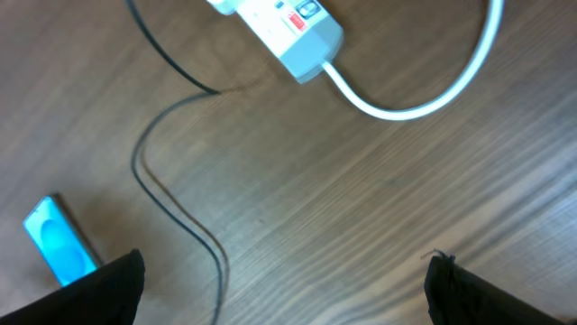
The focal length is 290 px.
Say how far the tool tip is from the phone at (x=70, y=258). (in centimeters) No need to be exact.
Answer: 41 cm
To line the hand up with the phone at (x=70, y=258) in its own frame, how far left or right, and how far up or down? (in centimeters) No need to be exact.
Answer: left 29 cm, down 20 cm
